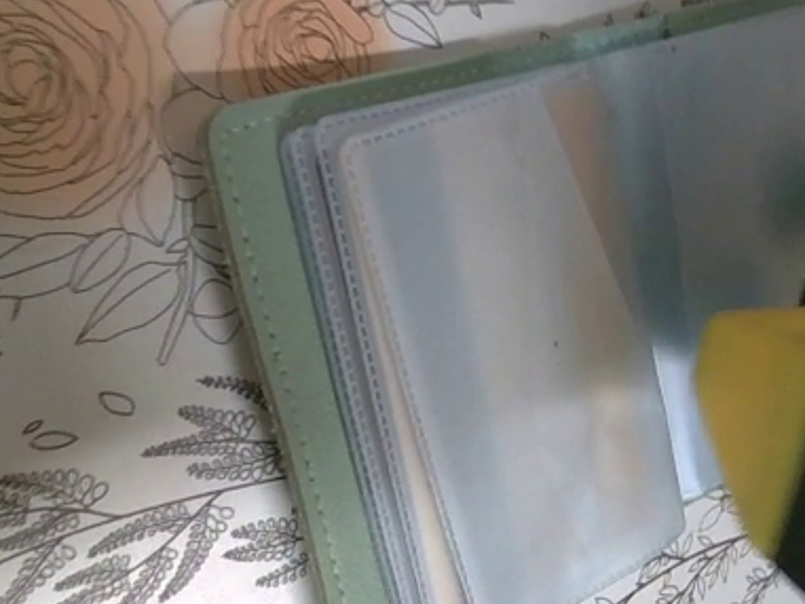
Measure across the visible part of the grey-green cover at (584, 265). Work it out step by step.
Real size ≈ 10.4 cm
Edges: (525, 46), (661, 550)
Size in pixels = √((661 − 525)² + (550 − 46)²) = 522 px
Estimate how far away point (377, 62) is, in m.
0.14
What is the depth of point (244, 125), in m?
0.12
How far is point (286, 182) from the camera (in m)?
0.12
